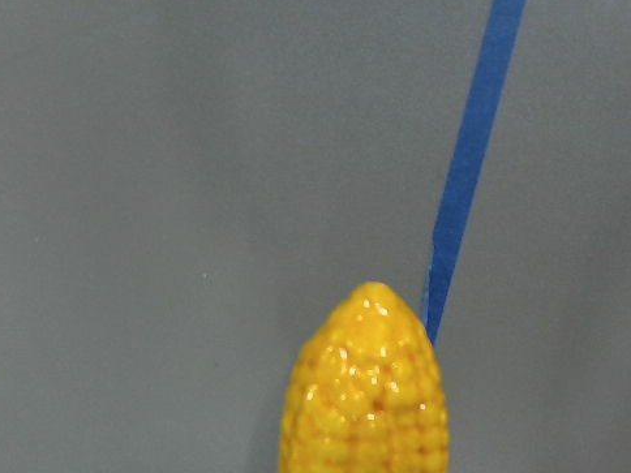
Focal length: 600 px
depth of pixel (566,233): 20 centimetres
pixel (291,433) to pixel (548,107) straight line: 13 centimetres
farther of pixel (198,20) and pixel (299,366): Pixel (198,20)
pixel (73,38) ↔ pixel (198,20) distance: 5 centimetres
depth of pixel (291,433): 14 centimetres
